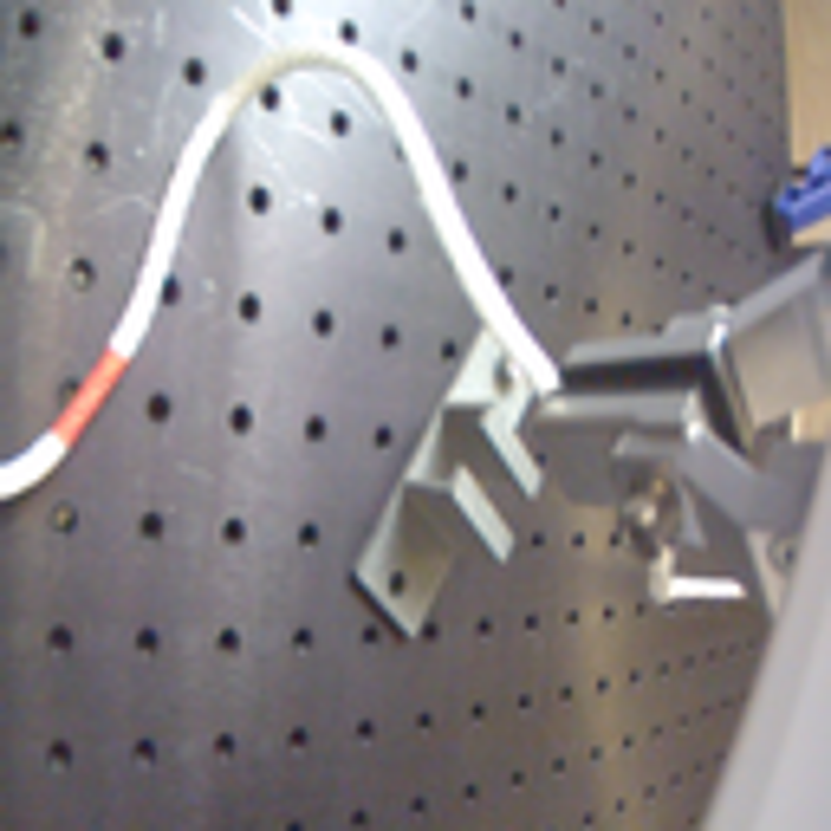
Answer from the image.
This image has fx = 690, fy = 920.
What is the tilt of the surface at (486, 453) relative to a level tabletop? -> about 89 degrees
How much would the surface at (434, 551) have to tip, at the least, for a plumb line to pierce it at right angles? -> about 1 degree
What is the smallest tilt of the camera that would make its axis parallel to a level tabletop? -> about 55 degrees
